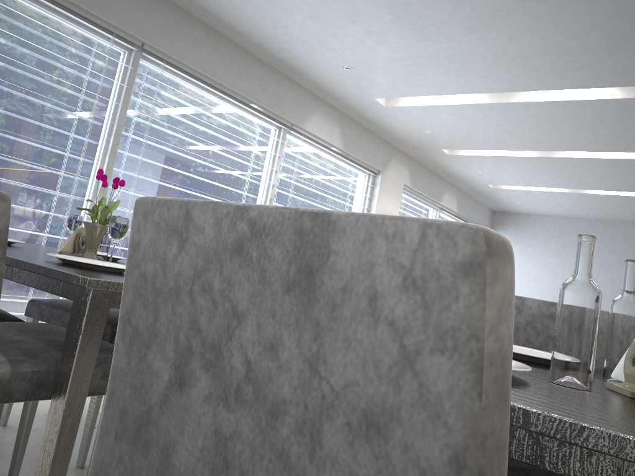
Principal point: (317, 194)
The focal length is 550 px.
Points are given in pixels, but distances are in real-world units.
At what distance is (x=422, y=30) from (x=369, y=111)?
2.01 m

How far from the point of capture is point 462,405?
0.30m

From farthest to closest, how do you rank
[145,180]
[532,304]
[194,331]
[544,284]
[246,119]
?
[544,284], [246,119], [145,180], [532,304], [194,331]

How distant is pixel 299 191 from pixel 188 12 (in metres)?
2.20

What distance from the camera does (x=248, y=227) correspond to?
0.42 m

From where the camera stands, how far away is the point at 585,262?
0.73 meters

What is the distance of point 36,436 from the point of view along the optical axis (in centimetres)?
189

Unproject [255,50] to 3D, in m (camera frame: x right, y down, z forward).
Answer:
(-0.53, -1.24, 4.69)

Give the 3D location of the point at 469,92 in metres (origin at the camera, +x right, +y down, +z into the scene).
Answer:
(1.31, -0.89, 4.72)

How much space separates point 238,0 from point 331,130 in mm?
2183

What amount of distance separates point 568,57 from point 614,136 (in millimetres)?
1760

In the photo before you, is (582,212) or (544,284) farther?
(544,284)

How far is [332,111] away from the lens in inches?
228

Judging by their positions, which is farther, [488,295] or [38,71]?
[38,71]

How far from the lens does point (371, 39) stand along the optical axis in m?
4.07

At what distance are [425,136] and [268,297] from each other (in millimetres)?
6037

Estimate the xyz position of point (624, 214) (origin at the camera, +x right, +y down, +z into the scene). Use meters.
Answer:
(4.71, 0.31, 8.41)

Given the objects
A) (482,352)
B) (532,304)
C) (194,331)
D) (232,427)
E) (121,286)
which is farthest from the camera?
(532,304)

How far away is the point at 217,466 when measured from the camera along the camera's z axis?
16.5 inches

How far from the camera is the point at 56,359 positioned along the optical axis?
1.11 metres

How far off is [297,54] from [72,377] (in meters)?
3.90

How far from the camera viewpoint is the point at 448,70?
4.36 meters

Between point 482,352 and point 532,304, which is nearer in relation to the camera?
point 482,352
